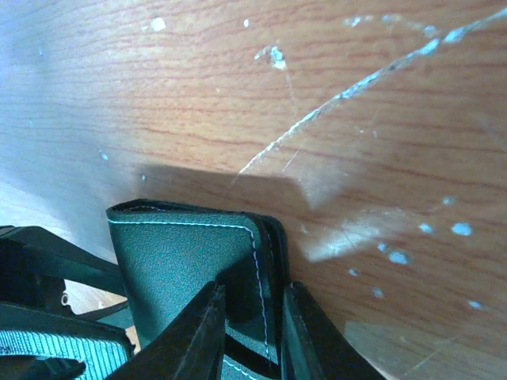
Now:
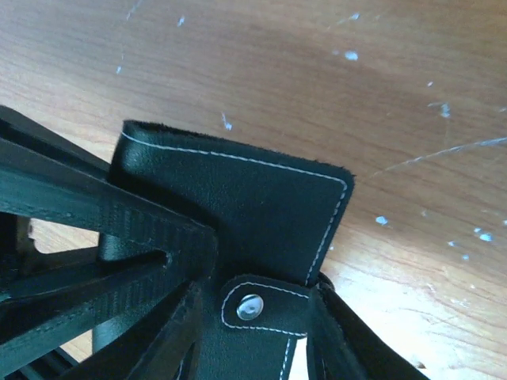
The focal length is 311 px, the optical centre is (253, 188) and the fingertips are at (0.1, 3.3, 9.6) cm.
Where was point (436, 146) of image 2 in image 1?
[286, 121]
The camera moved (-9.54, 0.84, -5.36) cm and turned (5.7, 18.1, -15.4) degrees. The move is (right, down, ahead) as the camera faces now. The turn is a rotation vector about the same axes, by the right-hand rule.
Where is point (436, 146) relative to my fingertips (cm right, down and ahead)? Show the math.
Match in image 1: (286, 121)
Lens distortion: small
Without the rotation = (286, 121) rotated by (-5.7, -18.1, 15.4) degrees = (201, 150)
Parallax in x = 201 - 436 = -235 px
Pixels from centre = 201 - 253 = -52 px
Depth = (focal length * move right - pixels from centre * move ahead) / parallax = (311 * (-9.54) - (-52) * (-5.36)) / (-235) = (-2966.94 - 278.72) / (-235) = -3245.66 / (-235) = 13.8 cm
Right of the camera = (x - centre x) * depth / focal length = (436 - 253) * 13.8 / 311 = 8.1 cm
Down from the camera = (y - centre y) * depth / focal length = (146 - 188) * 13.8 / 311 = -1.9 cm
Offset = (right, down, depth) - fingertips = (8.1, -1.9, 13.8) - (0.1, 3.3, 9.6) = (8.0, -5.2, 4.2) cm
Between the fingers? no
